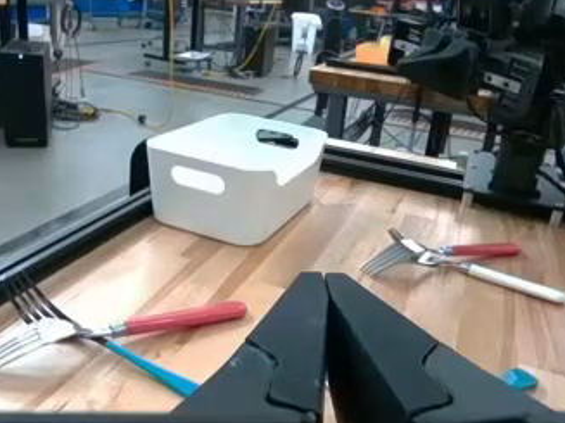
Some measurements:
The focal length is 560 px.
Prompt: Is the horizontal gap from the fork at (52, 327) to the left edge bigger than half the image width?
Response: No

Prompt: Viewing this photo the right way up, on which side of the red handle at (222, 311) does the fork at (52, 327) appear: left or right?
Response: Left

